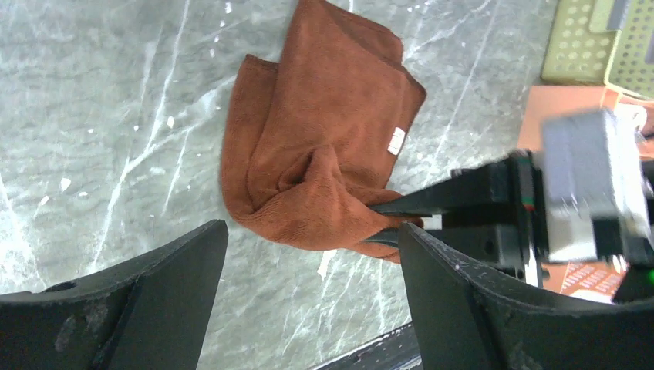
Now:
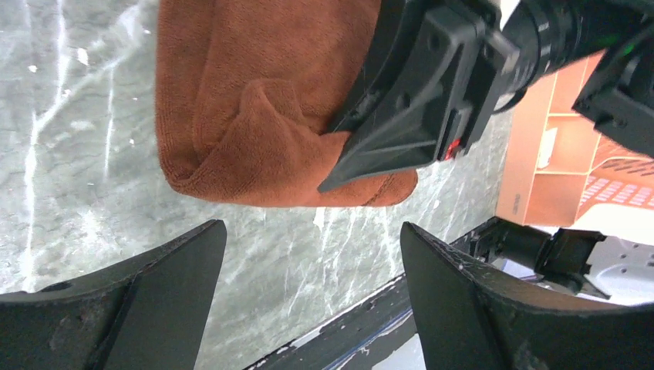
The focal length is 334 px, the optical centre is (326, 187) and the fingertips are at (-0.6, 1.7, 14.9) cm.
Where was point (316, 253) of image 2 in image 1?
[316, 299]
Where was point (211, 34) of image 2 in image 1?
[269, 111]
